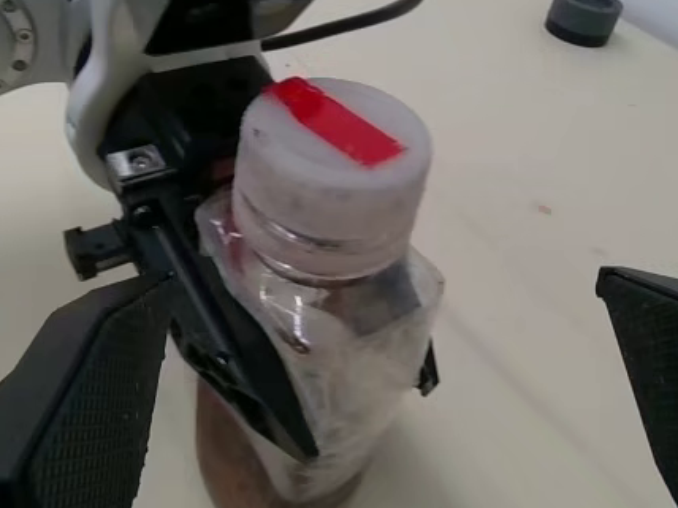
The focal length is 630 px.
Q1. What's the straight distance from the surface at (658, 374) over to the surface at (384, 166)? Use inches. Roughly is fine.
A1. 2 inches

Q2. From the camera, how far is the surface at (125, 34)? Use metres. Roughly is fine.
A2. 0.15 metres

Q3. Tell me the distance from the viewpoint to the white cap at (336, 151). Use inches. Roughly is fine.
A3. 4 inches

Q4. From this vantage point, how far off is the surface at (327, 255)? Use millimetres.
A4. 117 millimetres

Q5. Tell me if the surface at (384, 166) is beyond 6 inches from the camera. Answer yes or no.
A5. no

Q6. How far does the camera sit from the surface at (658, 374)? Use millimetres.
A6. 89 millimetres

